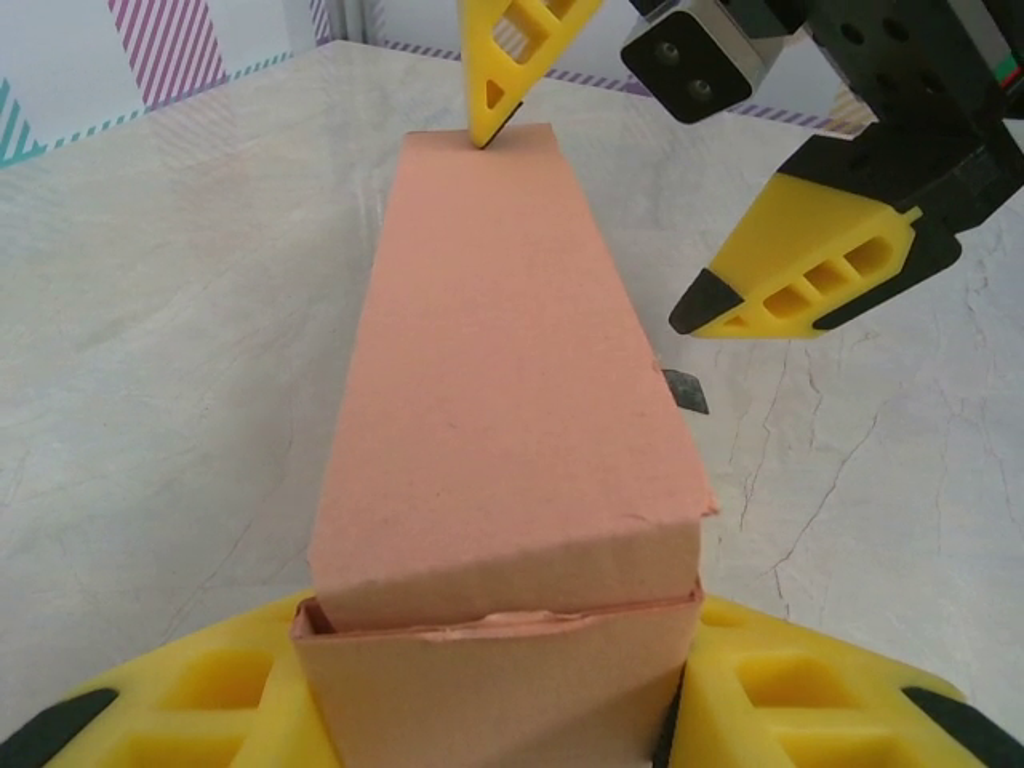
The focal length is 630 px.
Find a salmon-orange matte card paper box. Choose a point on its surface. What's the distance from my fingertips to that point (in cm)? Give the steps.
Where the fingertips would meet: at (508, 623), depth ~ 9.3 cm
Salmon-orange matte card paper box: at (500, 620), depth ~ 6.3 cm
Ahead = object depth - fingertip depth = 6.3 - 9.3 = -3.0 cm
Right of the fingertips ~ -0.1 cm
Down from the fingertips ~ -1.2 cm
Straight-line distance = sqrt(ahead**2 + right**2 + down**2) = sqrt((-3.0)**2 + (-0.1)**2 + (-1.2)**2) = 3.2 cm
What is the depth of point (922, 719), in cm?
5.7
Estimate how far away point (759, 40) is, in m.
0.20
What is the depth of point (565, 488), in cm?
6.6
